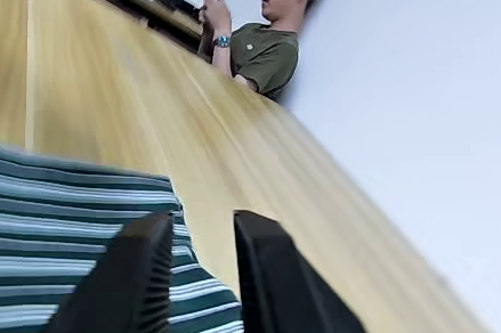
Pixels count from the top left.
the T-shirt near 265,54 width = 22.4cm
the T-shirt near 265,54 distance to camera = 114.1cm
